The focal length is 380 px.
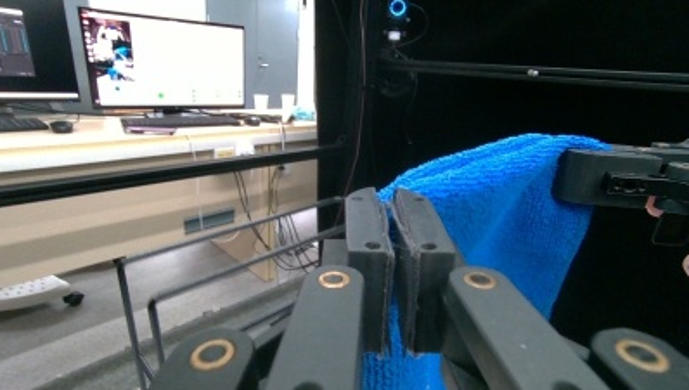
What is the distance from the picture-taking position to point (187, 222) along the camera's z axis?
1473 mm

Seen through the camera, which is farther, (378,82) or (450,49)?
(378,82)

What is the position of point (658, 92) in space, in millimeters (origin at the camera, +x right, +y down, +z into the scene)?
(769, -250, 911)

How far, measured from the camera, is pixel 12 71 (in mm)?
1287

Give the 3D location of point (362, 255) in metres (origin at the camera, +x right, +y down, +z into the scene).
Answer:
(0.004, 0.013, 0.078)

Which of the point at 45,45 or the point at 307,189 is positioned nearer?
the point at 45,45

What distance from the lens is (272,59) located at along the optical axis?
206.27 inches

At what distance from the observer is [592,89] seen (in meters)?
1.005

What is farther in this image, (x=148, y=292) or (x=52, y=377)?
(x=148, y=292)

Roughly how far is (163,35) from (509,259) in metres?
1.682

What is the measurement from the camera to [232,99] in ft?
5.848

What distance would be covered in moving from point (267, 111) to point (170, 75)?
0.545 metres

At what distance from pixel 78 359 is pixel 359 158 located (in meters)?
1.227

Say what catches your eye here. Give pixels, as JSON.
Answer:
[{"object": "blue towel", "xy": [490, 217]}]

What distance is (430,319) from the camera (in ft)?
0.263

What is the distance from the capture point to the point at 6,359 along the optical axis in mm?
1261

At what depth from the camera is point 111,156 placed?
46.28 inches

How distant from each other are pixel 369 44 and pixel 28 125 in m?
1.179
